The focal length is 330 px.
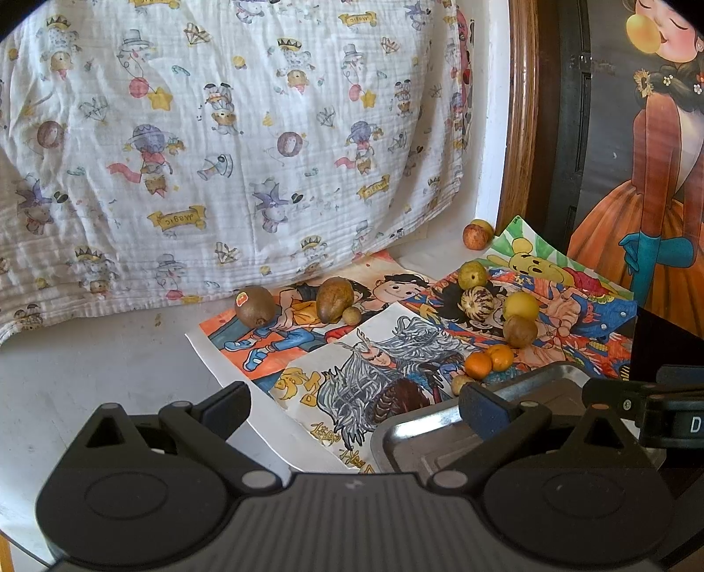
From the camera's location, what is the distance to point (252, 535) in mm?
43

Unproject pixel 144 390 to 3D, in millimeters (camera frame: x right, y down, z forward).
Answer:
(-271, 109, 347)

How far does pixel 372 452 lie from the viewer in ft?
0.87

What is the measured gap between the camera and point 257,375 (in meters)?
0.36

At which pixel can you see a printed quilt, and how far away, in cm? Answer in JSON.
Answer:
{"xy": [220, 146], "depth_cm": 33.4}

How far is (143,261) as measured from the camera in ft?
1.10

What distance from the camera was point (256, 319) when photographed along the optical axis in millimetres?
416

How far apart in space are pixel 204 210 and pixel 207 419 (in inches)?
13.07

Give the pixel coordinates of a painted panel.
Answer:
(650, 177)

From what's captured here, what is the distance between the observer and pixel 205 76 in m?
0.28

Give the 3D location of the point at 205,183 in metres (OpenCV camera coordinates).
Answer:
(-0.180, -0.147, 0.343)

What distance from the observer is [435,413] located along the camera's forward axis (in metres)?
0.30

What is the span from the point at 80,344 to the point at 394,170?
1.819ft

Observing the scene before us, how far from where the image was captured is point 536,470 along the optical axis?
5.7 centimetres

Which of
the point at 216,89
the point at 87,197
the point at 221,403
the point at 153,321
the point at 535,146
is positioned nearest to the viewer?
the point at 221,403

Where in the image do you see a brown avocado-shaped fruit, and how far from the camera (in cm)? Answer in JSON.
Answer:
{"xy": [335, 299], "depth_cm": 44.6}

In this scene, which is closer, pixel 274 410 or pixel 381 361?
pixel 274 410

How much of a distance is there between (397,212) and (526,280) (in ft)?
0.92

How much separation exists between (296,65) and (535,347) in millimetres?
512

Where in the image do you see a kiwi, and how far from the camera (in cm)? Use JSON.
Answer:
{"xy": [255, 304], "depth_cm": 41.6}

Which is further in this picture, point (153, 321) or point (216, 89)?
point (153, 321)
